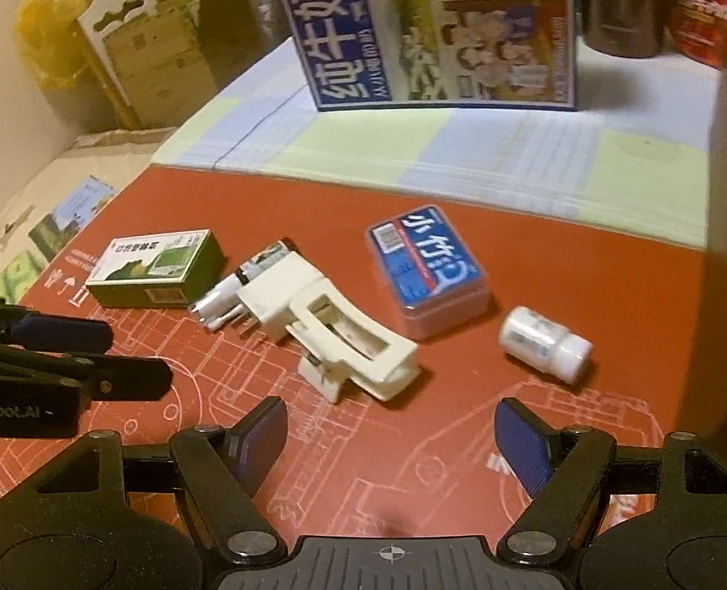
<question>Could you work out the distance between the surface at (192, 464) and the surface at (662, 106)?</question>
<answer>49.6 cm.</answer>
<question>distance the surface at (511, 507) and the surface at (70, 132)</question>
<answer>187.6 cm.</answer>
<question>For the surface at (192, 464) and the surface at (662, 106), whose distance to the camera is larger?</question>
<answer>The surface at (662, 106).</answer>
